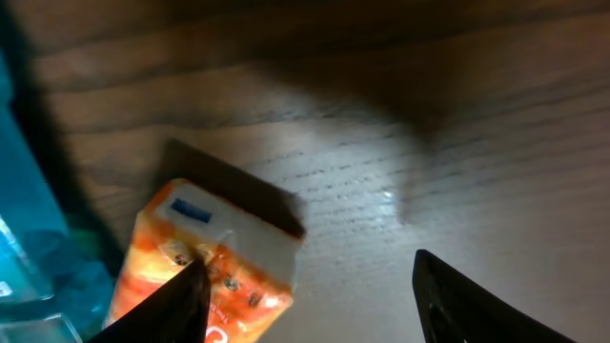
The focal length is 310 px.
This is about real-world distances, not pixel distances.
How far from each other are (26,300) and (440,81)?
0.141 m

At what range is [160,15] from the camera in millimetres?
75

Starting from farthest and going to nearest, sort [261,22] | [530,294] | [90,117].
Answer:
[530,294] > [90,117] > [261,22]

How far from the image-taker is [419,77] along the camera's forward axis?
7.6 cm

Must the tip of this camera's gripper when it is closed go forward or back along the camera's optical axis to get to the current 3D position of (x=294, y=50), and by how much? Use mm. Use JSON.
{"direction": "back", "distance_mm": 19}

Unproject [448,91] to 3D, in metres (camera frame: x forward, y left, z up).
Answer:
(0.077, -0.037, 0.020)

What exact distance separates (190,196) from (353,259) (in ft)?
0.203

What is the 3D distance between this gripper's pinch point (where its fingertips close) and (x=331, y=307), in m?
0.046

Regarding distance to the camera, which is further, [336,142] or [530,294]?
[530,294]

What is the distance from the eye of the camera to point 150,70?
8.3 centimetres

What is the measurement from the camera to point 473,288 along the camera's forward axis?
70 mm

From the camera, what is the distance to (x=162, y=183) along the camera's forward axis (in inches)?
4.09

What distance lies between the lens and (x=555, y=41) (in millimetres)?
69

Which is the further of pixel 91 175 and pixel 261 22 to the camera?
pixel 91 175

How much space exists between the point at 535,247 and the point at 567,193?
22mm

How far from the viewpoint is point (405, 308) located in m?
0.127

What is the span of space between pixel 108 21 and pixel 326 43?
5.5cm

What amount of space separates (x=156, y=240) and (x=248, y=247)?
0.085 ft

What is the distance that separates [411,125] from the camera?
8.3 cm

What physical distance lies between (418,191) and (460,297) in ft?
0.114

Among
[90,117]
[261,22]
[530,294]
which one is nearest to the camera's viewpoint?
[261,22]

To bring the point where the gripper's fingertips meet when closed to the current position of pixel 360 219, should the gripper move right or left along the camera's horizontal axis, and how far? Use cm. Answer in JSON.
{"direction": "right", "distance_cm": 2.0}

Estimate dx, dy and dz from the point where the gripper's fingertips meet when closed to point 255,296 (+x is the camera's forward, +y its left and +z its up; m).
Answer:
(-0.003, 0.014, -0.003)

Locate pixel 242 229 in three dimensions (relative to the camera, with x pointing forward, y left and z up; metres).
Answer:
(0.097, 0.019, -0.018)

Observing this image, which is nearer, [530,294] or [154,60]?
[154,60]

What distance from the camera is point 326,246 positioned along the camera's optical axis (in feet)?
0.367

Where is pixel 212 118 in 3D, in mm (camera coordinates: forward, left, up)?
(89, 26, 15)
